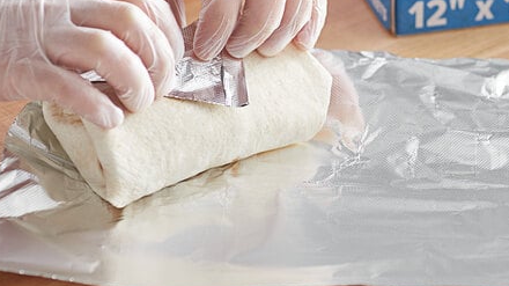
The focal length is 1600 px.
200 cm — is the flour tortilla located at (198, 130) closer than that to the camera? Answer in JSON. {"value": true}
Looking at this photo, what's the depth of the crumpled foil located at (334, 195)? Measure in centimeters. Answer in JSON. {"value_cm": 77.3}
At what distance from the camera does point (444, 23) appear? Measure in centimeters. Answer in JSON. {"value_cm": 93.1}
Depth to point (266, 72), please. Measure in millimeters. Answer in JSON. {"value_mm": 812}
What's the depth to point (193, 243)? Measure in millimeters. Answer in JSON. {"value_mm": 740}
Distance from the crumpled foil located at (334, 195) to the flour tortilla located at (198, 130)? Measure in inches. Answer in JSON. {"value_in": 2.9}
